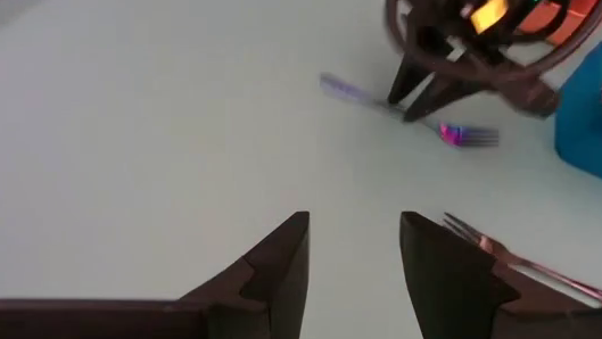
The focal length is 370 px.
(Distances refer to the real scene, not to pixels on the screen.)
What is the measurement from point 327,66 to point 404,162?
122 mm

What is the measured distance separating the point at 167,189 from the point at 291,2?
9.66 inches

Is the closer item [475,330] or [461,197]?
[475,330]

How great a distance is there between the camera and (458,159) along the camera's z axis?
0.336 m

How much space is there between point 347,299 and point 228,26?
27.6 cm

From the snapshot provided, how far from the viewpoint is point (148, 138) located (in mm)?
295

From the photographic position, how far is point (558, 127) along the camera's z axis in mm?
369

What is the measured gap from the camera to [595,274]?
11.94 inches

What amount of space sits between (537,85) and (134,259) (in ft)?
0.957

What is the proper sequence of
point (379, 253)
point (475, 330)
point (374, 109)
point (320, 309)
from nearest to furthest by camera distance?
1. point (475, 330)
2. point (320, 309)
3. point (379, 253)
4. point (374, 109)

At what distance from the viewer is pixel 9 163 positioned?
0.268m

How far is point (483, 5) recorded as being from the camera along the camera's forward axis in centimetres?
22.8

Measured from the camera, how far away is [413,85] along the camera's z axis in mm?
331

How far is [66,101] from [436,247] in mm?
314

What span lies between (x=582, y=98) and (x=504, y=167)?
0.106m

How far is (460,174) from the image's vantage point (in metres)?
0.329

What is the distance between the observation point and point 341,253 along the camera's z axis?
0.277 m

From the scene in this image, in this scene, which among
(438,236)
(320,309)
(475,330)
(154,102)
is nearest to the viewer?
(475,330)

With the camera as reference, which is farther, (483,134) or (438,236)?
(483,134)

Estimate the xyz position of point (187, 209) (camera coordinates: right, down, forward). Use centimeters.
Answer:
(-8.3, 2.9, 27.4)

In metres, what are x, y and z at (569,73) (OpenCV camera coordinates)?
(0.326, -0.117, 0.424)

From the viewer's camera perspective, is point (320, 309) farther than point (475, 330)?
Yes

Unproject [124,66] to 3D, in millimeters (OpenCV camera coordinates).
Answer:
(-152, -89, 323)
